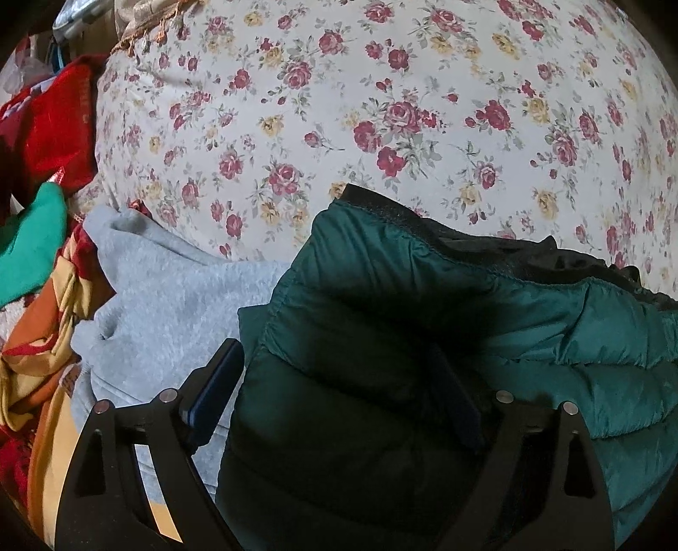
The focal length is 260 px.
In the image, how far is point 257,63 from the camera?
199 millimetres

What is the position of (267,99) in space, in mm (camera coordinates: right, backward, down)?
(-68, -210, -178)

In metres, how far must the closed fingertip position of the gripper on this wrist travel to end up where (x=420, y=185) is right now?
0.135

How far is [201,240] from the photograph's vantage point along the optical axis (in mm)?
241

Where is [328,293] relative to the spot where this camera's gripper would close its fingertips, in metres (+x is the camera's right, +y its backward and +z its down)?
(-0.003, 0.007, -0.027)

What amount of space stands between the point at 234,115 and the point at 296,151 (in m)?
0.095

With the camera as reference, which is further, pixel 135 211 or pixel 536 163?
pixel 135 211

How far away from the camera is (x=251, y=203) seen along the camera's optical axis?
0.222 meters

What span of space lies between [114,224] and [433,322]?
299mm

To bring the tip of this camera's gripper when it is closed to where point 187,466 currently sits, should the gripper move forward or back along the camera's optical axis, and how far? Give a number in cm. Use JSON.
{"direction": "back", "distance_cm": 8.7}

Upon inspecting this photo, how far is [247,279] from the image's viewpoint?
0.189 m

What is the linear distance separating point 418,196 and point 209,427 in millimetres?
194

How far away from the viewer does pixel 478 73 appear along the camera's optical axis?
142 millimetres

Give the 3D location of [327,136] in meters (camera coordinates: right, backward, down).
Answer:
(-0.007, -0.198, -0.119)

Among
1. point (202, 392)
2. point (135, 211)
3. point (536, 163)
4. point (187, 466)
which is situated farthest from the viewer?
point (135, 211)

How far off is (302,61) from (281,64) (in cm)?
2.4

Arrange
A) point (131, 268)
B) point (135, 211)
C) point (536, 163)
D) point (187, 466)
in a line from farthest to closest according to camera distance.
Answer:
1. point (135, 211)
2. point (131, 268)
3. point (536, 163)
4. point (187, 466)

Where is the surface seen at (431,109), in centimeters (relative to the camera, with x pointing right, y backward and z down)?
(7.6, -16.6, -13.3)

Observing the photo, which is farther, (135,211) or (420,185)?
(135,211)

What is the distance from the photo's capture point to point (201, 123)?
23.0 cm

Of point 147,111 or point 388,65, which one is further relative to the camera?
point 147,111

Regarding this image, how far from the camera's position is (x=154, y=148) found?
24.0cm

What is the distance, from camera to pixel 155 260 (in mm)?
201

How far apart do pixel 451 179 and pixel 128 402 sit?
1.046 ft

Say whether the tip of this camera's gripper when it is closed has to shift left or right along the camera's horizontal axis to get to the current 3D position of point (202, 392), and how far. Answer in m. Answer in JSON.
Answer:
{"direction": "left", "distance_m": 0.044}

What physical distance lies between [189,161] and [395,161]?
21.5cm

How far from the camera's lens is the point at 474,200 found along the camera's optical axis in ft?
0.579
